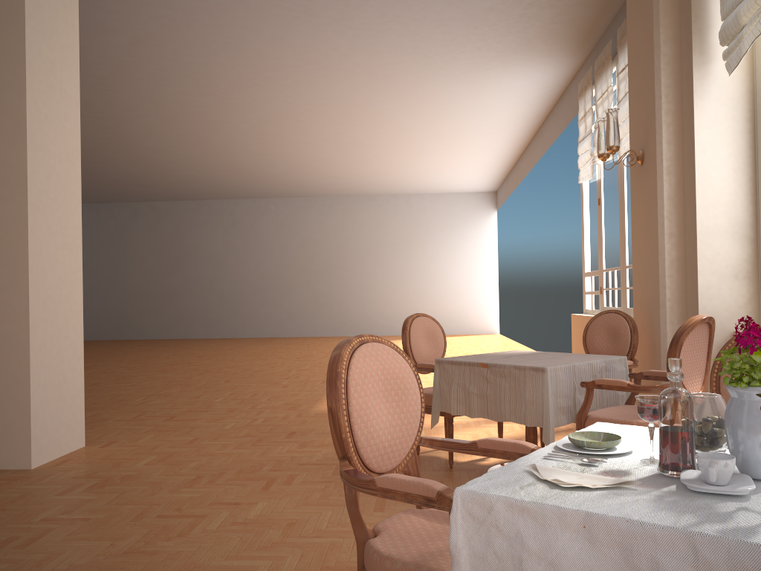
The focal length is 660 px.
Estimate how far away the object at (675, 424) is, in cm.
127.8
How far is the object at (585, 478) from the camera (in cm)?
123.4
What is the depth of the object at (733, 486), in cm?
117.9
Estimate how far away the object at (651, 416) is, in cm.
136.6
